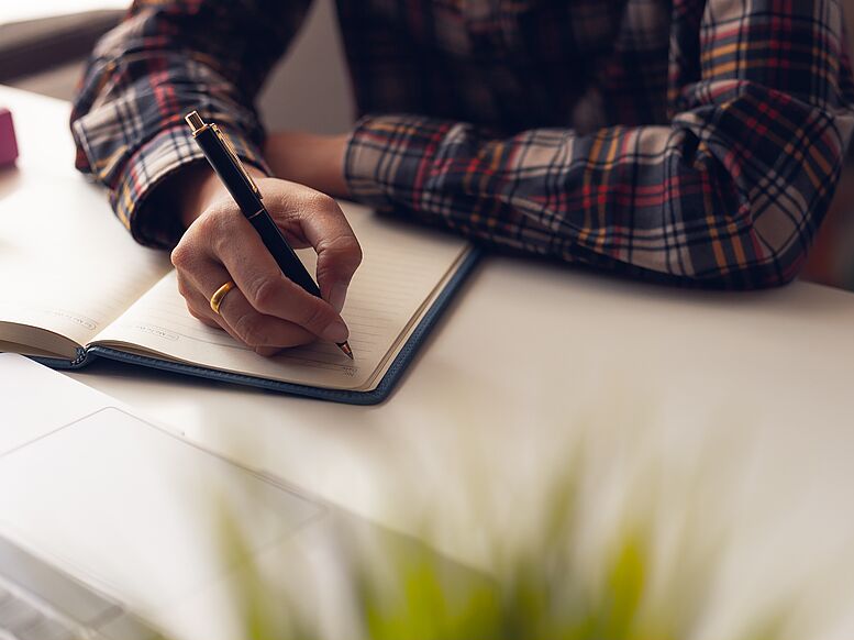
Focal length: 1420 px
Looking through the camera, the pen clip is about 0.612 metres away.
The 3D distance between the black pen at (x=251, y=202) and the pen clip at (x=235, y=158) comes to 0.020 metres.
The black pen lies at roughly 0.612 metres from the camera.
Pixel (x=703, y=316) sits 0.658 metres from the camera.
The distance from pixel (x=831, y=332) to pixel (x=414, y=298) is 0.192 metres.
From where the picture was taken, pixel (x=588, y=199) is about 0.689 metres away.
